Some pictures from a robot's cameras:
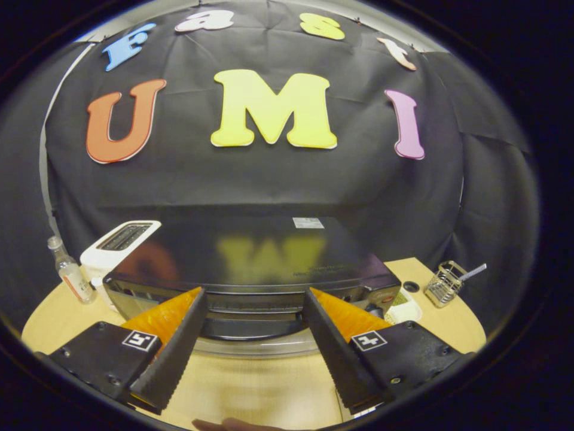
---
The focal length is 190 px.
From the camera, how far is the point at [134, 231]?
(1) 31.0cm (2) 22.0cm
1
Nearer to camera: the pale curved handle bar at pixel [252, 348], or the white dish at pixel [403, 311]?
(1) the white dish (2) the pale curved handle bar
2
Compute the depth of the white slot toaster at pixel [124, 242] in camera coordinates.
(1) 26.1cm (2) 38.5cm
1
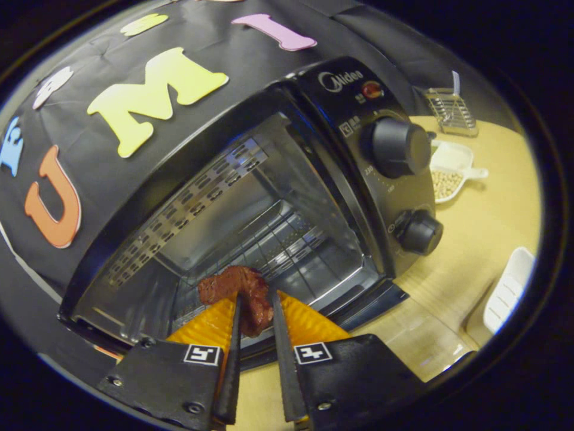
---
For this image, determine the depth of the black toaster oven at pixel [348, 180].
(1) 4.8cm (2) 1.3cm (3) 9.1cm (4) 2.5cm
3
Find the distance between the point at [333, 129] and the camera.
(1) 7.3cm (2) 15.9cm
1
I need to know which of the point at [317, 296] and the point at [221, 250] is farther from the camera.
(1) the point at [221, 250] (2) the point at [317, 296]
1
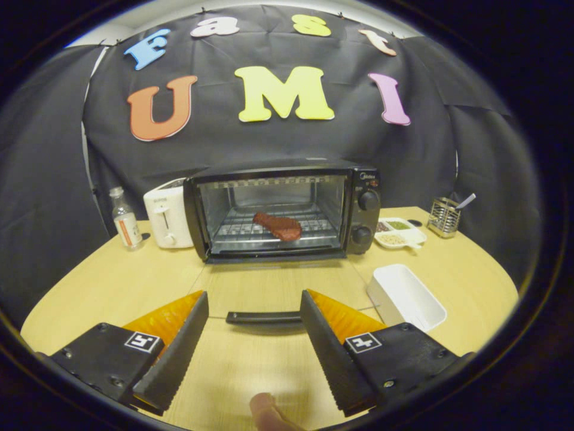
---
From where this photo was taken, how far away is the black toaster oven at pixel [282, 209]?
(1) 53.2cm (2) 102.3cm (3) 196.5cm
1
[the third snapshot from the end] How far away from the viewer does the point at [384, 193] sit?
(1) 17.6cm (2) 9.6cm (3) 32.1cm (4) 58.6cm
4
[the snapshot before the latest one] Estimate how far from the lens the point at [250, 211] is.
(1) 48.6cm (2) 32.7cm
2
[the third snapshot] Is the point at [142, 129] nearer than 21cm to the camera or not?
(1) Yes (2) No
2
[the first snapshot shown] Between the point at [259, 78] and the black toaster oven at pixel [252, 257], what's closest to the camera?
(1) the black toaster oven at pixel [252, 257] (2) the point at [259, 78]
1
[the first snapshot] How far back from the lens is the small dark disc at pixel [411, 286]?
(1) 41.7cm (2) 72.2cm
1
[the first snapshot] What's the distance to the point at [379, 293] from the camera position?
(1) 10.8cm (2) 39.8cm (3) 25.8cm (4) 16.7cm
4
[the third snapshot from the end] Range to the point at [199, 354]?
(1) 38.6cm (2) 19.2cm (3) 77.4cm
2
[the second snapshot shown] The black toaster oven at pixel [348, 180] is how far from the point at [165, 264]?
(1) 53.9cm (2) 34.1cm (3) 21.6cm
2
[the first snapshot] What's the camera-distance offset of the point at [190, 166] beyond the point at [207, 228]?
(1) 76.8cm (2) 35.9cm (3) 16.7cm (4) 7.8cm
3
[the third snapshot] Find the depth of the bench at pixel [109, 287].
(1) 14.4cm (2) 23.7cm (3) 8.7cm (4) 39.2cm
2
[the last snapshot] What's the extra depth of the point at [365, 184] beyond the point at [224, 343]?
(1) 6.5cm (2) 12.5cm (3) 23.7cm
2
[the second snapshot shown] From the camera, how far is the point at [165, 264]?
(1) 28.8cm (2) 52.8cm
1
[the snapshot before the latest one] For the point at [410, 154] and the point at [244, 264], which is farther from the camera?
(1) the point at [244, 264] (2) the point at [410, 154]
1
